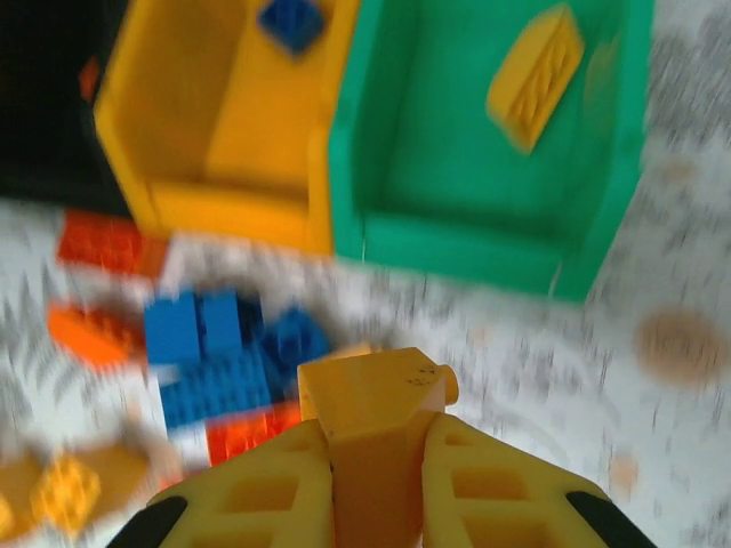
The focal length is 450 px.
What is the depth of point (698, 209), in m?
0.227
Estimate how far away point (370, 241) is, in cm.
21.4
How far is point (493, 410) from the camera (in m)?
0.230
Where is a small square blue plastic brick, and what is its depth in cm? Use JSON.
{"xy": [171, 319], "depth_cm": 24.2}
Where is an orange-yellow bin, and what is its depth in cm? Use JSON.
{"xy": [214, 120], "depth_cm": 28.8}
